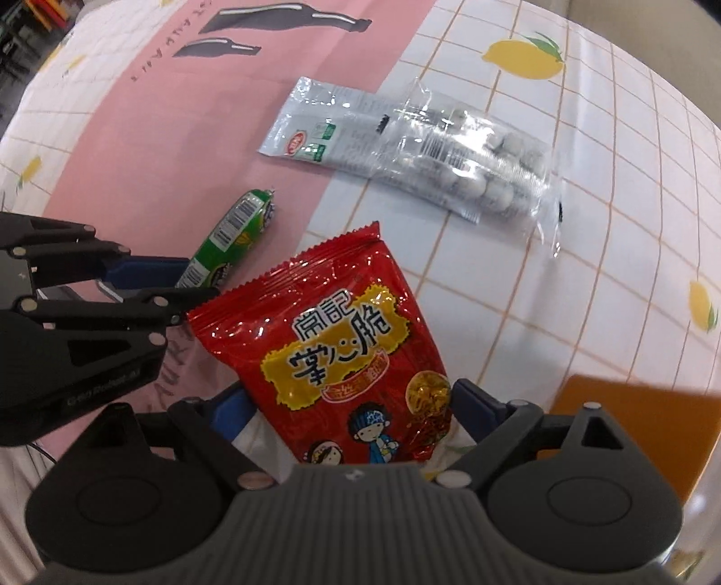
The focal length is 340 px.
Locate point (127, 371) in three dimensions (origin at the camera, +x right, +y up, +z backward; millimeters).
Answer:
(-81, -24, -98)

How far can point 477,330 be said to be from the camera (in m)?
0.16

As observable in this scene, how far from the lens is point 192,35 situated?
0.709 ft

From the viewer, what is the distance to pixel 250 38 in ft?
0.67

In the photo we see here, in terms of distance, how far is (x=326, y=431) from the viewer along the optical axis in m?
0.12

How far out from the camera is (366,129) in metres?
0.17

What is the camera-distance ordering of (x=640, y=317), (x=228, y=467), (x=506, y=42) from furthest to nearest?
(x=506, y=42), (x=640, y=317), (x=228, y=467)

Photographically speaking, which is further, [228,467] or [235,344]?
[235,344]

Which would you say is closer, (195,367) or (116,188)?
(195,367)

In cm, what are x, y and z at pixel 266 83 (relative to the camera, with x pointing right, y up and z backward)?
(-6.3, 15.3, -19.3)

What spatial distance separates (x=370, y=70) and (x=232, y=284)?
164 mm

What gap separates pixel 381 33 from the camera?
190mm

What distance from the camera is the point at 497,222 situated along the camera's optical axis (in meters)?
0.16

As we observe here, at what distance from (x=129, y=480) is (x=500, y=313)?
164 mm

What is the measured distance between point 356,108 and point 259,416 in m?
0.18

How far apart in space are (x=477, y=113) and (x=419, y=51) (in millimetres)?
72

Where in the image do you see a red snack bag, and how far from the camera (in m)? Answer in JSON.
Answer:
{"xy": [342, 337], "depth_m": 0.118}

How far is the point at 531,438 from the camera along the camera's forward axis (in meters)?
0.07
